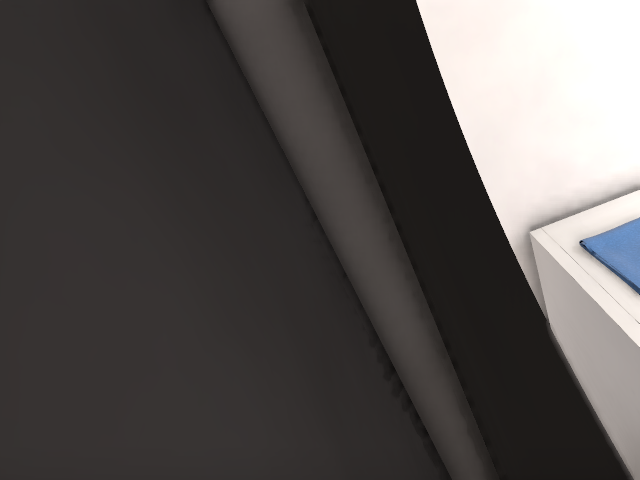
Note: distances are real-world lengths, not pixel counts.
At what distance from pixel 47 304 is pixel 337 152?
1.634 ft

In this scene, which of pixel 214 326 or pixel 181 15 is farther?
pixel 181 15

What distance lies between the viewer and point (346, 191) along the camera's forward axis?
619mm

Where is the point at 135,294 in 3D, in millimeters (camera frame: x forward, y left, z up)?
(160, 68, -20)

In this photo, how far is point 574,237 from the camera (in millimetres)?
608

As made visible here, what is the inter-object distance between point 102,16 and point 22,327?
18.3 cm

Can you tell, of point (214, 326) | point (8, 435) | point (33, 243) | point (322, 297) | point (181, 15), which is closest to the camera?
point (8, 435)

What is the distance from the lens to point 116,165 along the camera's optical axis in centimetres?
18.2

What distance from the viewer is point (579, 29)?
527 mm

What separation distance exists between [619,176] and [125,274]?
699 mm

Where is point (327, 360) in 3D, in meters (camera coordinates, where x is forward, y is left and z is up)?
(0.378, -0.007, -0.105)

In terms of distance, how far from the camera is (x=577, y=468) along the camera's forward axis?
0.078 ft

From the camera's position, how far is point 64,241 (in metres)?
0.136

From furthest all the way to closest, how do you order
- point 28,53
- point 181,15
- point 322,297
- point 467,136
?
point 467,136, point 322,297, point 181,15, point 28,53

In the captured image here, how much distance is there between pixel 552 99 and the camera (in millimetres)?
568

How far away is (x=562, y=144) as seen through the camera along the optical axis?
601 millimetres

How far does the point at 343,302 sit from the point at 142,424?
437mm

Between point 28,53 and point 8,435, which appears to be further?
point 28,53

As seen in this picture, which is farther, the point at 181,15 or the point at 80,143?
the point at 181,15

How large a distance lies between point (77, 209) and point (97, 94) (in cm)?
6.9

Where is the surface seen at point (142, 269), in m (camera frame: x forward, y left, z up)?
(0.170, 0.070, -0.012)

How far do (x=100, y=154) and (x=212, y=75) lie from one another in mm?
242

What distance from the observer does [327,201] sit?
0.625 meters
